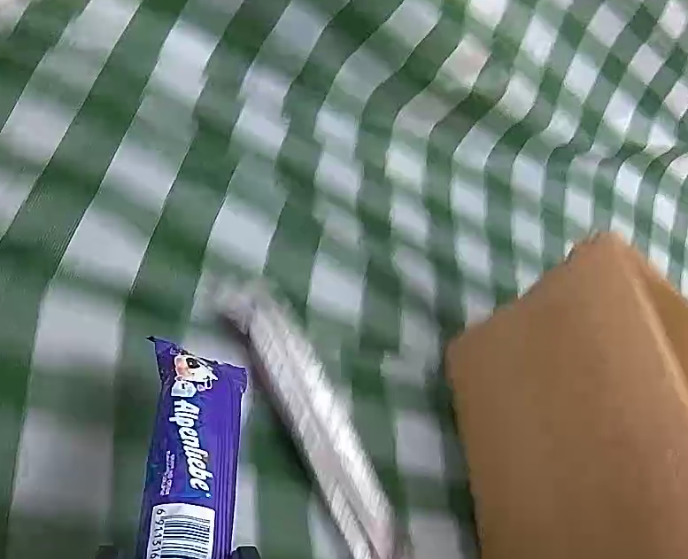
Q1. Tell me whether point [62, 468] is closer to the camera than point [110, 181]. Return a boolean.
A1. True

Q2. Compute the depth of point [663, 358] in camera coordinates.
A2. ~27.8 centimetres

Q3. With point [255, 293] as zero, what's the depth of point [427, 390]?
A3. ~5.2 centimetres

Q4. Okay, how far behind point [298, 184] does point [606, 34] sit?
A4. ~12.9 centimetres

